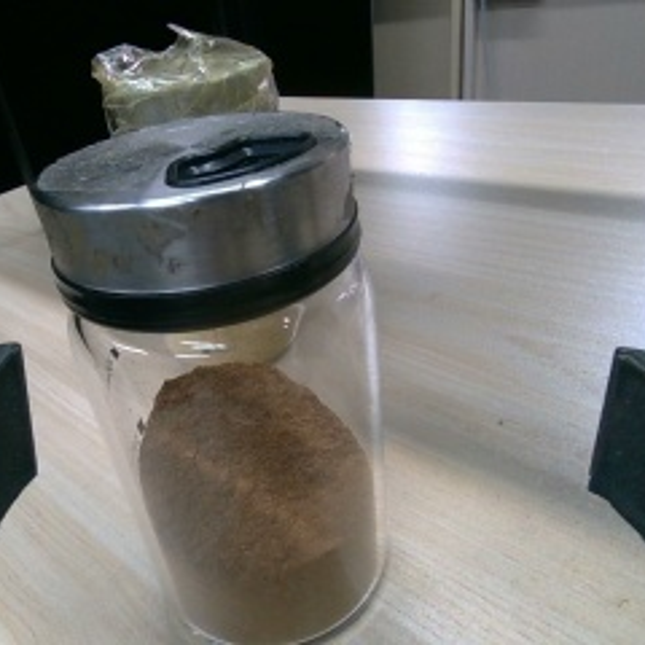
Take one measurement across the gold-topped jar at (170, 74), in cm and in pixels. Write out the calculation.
Physical span ≈ 5.2 cm
Edges: (102, 85), (269, 60)
Span in pixels = √((269 - 102)² + (85 - 60)²) = 169 px
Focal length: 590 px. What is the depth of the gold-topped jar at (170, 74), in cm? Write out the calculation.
Distance from the camera = focal length × physical span / span in pixels = 590 × 5.2 / 169 = 18.2 cm
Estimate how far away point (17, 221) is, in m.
0.433
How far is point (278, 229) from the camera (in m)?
0.085
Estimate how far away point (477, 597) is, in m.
0.138
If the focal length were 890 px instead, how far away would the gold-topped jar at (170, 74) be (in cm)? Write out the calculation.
Distance from the camera = focal length × physical span / span in pixels = 890 × 5.2 / 169 = 27.4 cm
